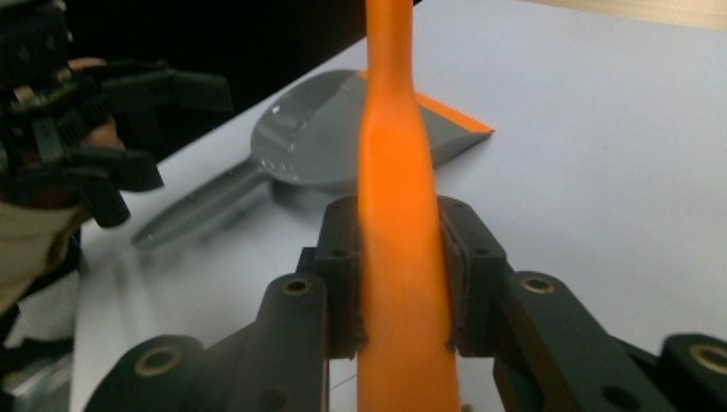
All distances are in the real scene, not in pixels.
The direct distance between pixel (654, 160) and pixel (592, 102) works out to 2.6 inches.
From the lens, pixel (535, 52) is about 12.4 inches away.
Looking through the camera, pixel (52, 241) is about 10.6 inches away.
The direct distance between pixel (213, 201) and pixel (198, 146) works out to 6.9 inches.
The camera sees pixel (213, 201) at a depth of 10.3 inches.
The depth at pixel (654, 160) is 8.2 inches.
The depth at pixel (592, 102) is 10.1 inches.
